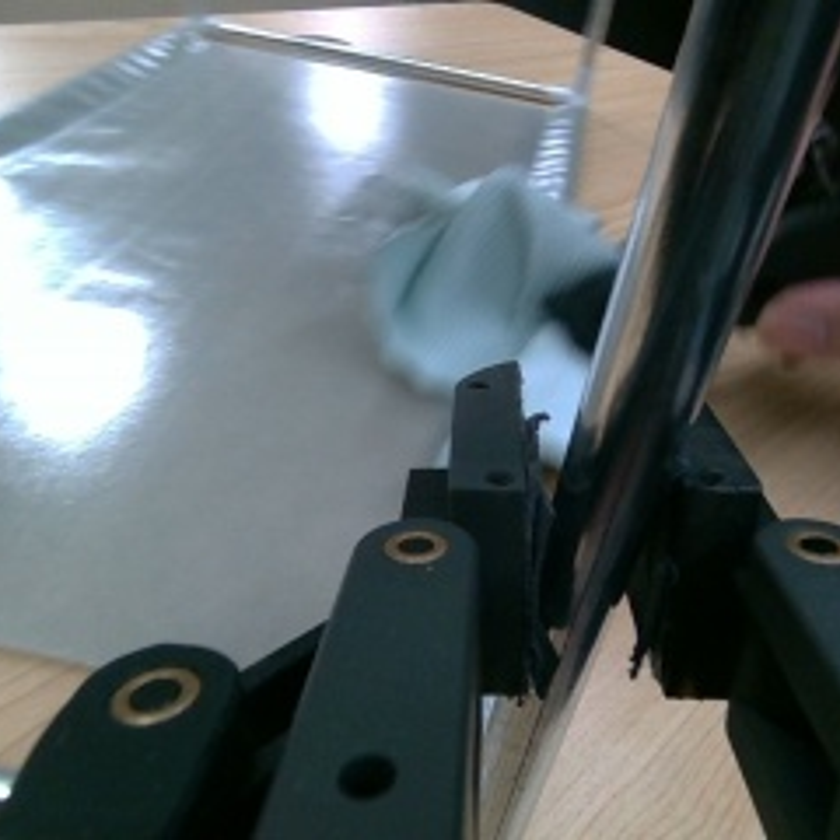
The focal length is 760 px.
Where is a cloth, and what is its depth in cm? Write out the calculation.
Pixel: (477, 292)
Edge pixels: (445, 398), (559, 201)
Size in the image = sqrt((559 - 445)^2 + (398 - 201)^2) = 228 px
Real size ≈ 7.5 cm
Depth = focal length * real size / size in the image = 760 * 7.5 / 228 = 25.0 cm
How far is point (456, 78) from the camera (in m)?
0.513
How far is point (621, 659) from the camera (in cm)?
18.5
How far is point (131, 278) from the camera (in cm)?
27.6
